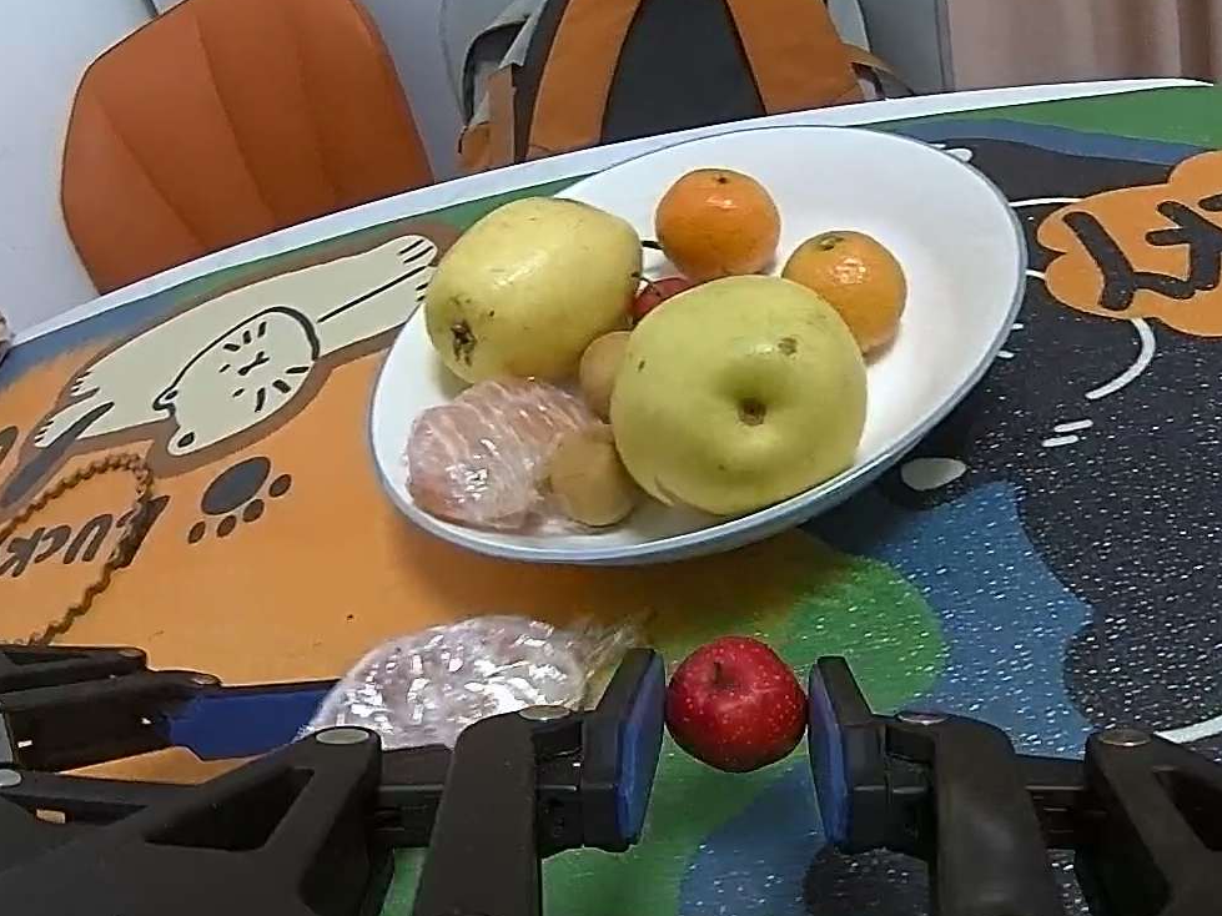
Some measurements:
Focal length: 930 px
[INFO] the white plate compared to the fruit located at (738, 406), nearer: The fruit.
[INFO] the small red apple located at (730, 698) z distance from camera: 5 inches.
